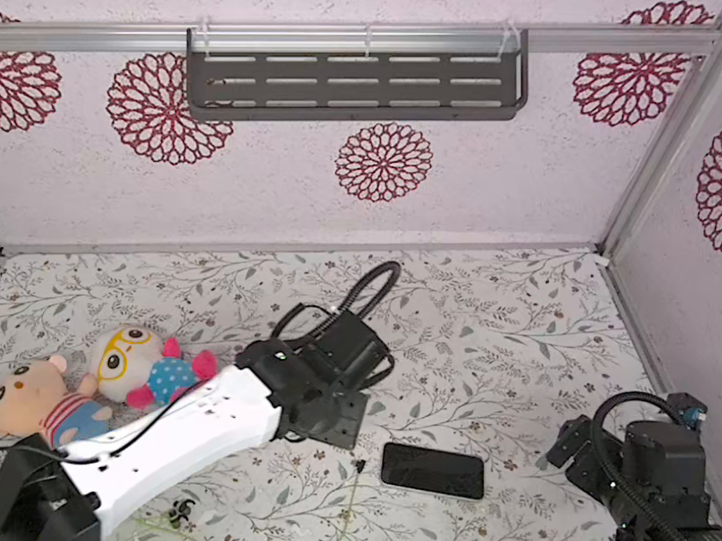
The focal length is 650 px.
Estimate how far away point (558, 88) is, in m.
1.038
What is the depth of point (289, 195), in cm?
119.8
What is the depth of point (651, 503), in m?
0.575
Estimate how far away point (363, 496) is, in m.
0.932
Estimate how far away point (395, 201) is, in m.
1.202
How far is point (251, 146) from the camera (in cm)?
111.7
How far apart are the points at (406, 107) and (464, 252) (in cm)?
37.8
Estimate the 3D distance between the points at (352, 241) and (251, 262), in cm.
20.6
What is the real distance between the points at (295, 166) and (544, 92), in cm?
41.7
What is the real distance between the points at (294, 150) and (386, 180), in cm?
18.1
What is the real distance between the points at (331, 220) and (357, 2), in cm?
41.6
